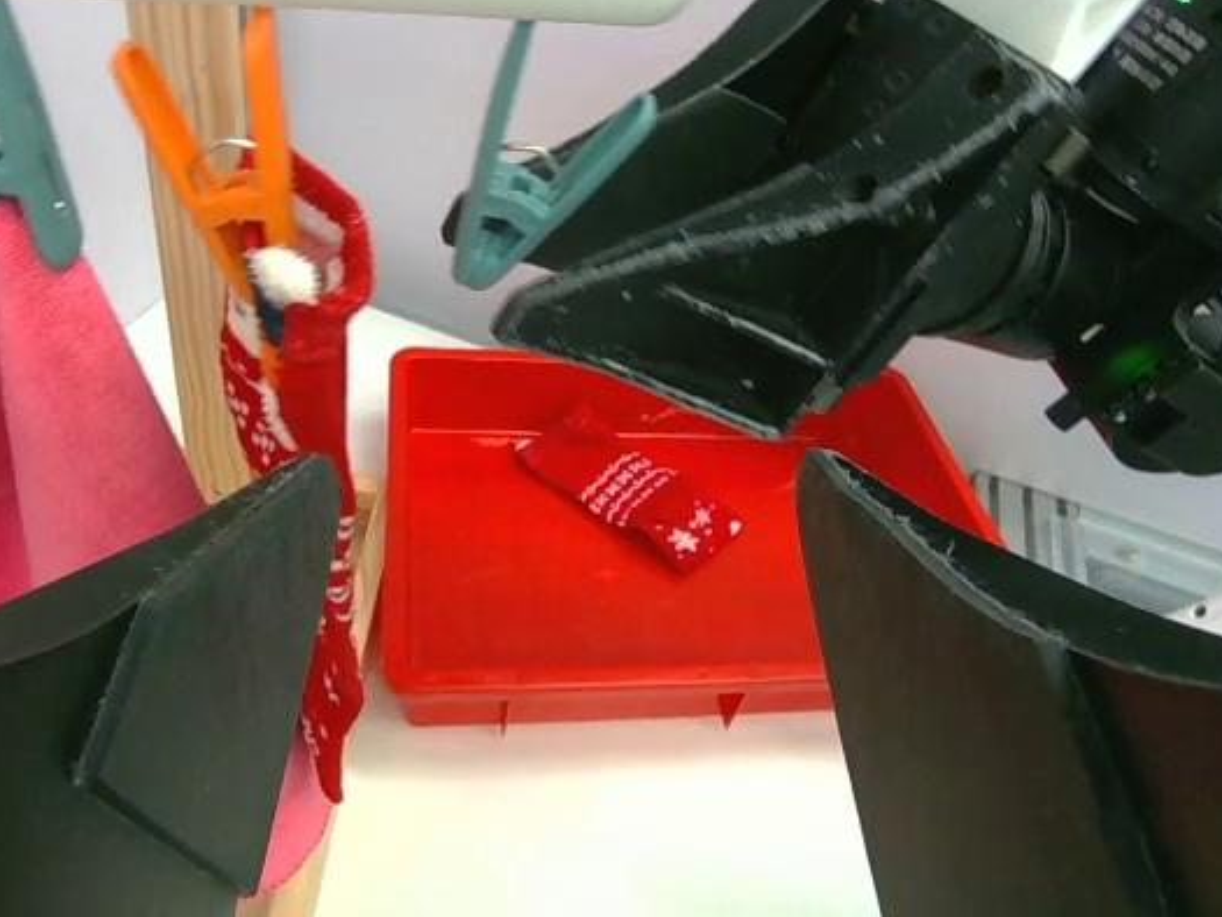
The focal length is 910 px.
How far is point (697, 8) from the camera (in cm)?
67.1
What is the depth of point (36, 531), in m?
0.239
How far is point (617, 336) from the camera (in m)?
0.202
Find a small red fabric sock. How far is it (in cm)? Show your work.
Pixel: (641, 496)
Endpoints: (547, 431), (717, 550)
Span in pixels = sqrt((717 - 547)^2 + (550 - 431)^2) = 208 px
True span ≈ 16.5 cm
Depth = focal length * true span / span in pixels = 910 * 16.5 / 208 = 72.2 cm
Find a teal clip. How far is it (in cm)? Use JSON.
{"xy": [19, 166], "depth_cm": 19.0}
